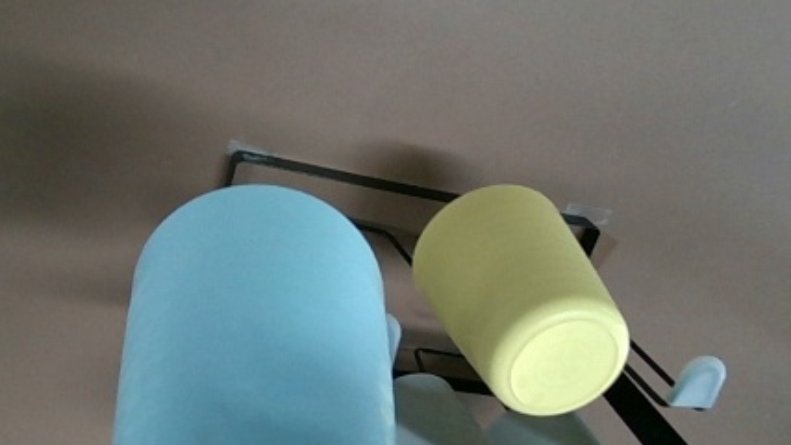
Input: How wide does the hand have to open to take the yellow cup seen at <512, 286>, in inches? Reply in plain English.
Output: In reality, the yellow cup seen at <512, 286> is 2.4 in wide.
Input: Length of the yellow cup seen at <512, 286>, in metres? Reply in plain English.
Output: Measured along its longest side, the yellow cup seen at <512, 286> is about 0.098 m.
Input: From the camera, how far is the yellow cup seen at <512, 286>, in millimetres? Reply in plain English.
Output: From the lens, the yellow cup seen at <512, 286> is about 275 mm away.
